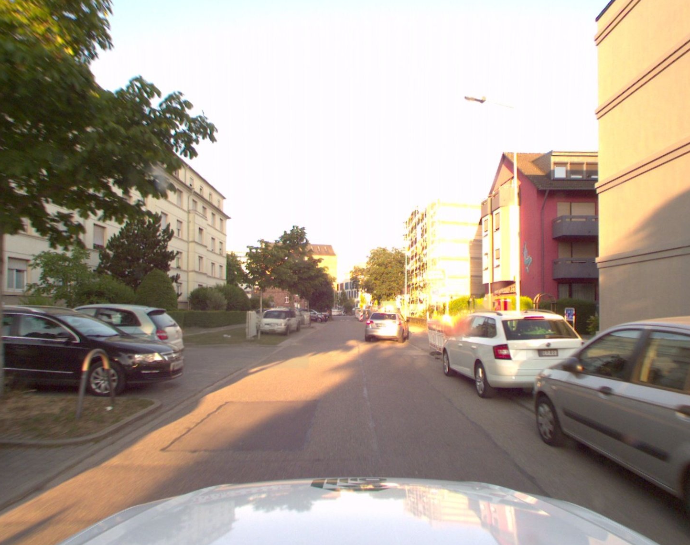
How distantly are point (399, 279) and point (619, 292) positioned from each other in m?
47.3

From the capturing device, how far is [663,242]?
14442 mm

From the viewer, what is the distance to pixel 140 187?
674 centimetres

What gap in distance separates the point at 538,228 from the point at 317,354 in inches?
907

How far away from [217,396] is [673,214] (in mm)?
14173

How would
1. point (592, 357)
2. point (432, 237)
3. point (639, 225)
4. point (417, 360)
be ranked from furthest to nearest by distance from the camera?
point (432, 237), point (639, 225), point (417, 360), point (592, 357)

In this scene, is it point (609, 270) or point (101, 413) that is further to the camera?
point (609, 270)

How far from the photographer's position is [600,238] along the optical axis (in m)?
18.1

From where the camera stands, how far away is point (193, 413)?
6615 mm

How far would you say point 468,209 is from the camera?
176 feet

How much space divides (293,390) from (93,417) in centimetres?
339

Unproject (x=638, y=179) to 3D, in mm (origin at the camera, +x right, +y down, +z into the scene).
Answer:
(9903, -3062, 15976)

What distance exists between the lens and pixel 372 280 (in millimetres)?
64038

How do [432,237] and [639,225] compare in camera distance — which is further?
[432,237]

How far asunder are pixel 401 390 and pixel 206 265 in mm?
46486

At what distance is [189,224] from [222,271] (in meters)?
13.8

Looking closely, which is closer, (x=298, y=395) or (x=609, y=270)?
(x=298, y=395)

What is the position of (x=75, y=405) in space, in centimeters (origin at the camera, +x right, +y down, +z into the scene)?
(-380, 186, 639)

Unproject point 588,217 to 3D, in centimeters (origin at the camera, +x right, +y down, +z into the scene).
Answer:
(1581, -347, 3055)

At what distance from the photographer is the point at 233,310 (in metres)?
44.4

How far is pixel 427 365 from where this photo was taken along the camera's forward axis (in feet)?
39.4

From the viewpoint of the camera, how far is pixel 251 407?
6880mm

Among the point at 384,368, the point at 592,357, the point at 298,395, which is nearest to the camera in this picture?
the point at 592,357
